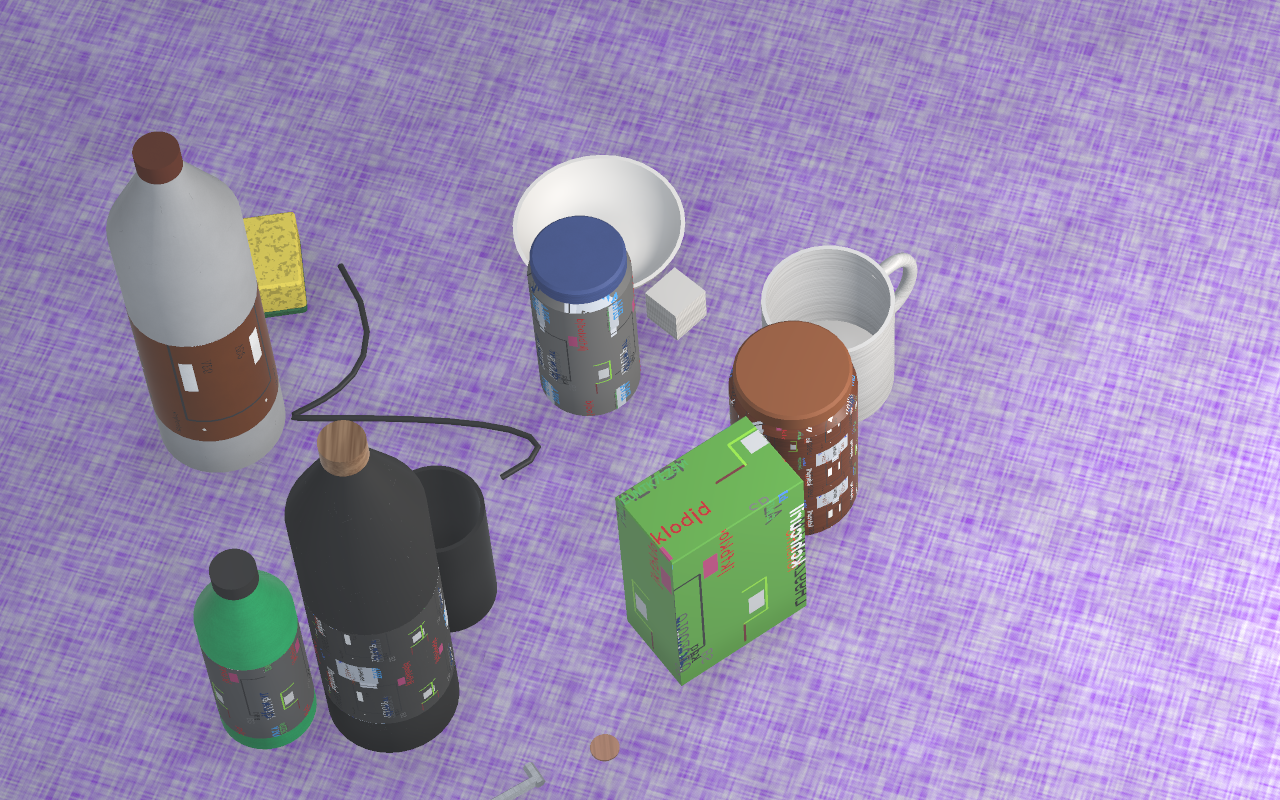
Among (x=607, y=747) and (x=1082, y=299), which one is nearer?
(x=607, y=747)

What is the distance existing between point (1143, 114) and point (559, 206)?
1.400ft

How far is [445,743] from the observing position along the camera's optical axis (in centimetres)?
263.0

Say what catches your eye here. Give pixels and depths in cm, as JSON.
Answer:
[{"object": "box", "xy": [713, 550], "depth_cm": 253.4}, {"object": "bowl", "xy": [612, 201], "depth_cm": 285.7}]

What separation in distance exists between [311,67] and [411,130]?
0.318 feet

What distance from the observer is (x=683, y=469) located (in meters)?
2.55

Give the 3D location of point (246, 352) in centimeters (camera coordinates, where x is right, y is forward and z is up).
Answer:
(-26.1, 266.0, 3.2)

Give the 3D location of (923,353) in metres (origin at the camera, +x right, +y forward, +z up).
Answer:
(0.197, 2.780, 0.032)

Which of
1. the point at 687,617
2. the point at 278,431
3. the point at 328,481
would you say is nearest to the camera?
the point at 328,481

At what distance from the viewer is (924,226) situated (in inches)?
111.80

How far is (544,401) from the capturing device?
277.4cm

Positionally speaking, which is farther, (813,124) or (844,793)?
(813,124)

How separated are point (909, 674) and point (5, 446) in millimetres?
649

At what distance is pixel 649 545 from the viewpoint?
2.53m

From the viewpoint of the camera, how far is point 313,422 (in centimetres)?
277.3

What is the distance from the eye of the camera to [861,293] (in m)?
2.75

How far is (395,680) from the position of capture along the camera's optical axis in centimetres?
255.0

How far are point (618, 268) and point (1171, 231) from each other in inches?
16.93
